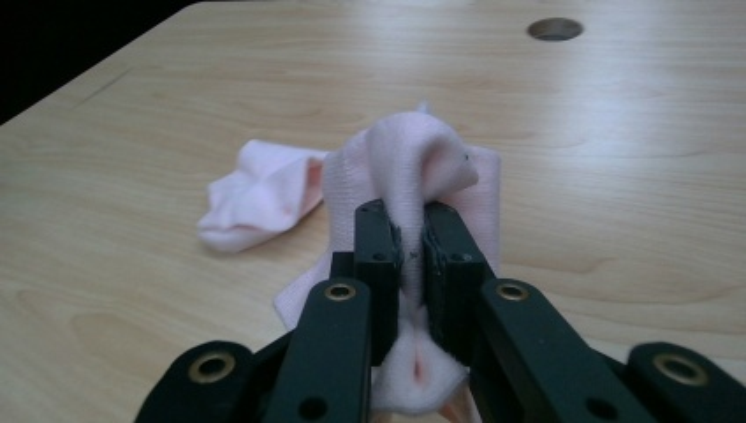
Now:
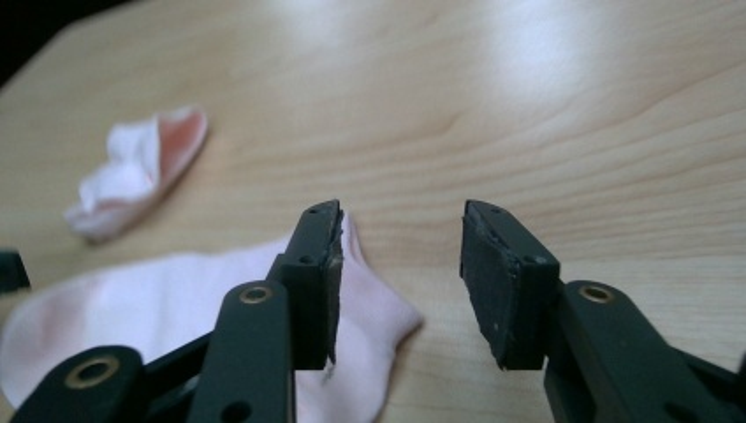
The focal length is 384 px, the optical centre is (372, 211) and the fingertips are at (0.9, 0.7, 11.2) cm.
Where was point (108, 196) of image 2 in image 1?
[247, 219]
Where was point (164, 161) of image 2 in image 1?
[304, 202]
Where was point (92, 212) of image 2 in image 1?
[226, 227]
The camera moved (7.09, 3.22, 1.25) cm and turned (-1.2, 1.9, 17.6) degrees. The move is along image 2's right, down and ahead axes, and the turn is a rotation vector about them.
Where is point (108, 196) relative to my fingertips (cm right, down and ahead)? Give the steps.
Same point in image 1: (247, 219)
Lens distortion: small
Without the rotation = (247, 219) rotated by (1.2, -1.9, -17.6) degrees = (240, 251)
Disparity in x = 240 - 108 = 132 px
Pixels from centre = 240 - 372 = -132 px
Depth = (focal length * move right - pixels from centre * move ahead) / disparity = (384 * 7.09 - (-132) * 1.25) / 132 = (2722.56 - (-165)) / 132 = 2887.56 / 132 = 21.9 cm
Right of the camera: about -15.3 cm
Down from the camera: about -0.8 cm
From the fingertips = (right, down, depth) - fingertips = (-15.3, -0.8, 21.9) - (0.9, 0.7, 11.2) = (-16.2, -1.5, 10.7) cm
If I closed now, would that point be between the fingertips? no
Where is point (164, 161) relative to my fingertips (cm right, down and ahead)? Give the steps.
Same point in image 1: (304, 202)
Lens distortion: small
Without the rotation = (304, 202) rotated by (1.2, -1.9, -17.6) degrees = (290, 217)
Disparity in x = 290 - 164 = 126 px
Pixels from centre = 290 - 372 = -82 px
Depth = (focal length * move right - pixels from centre * move ahead) / disparity = (384 * 7.09 - (-82) * 1.25) / 126 = (2722.56 - (-102.5)) / 126 = 2825.06 / 126 = 22.4 cm
Right of the camera = (x - centre x) * depth / focal length = (164 - 372) * 22.4 / 384 = -12.1 cm
Down from the camera = (y - centre y) * depth / focal length = (161 - 211) * 22.4 / 384 = -2.9 cm
From the fingertips = (right, down, depth) - fingertips = (-12.1, -2.9, 22.4) - (0.9, 0.7, 11.2) = (-13.0, -3.6, 11.2) cm
If I closed now, would that point be between the fingertips? no
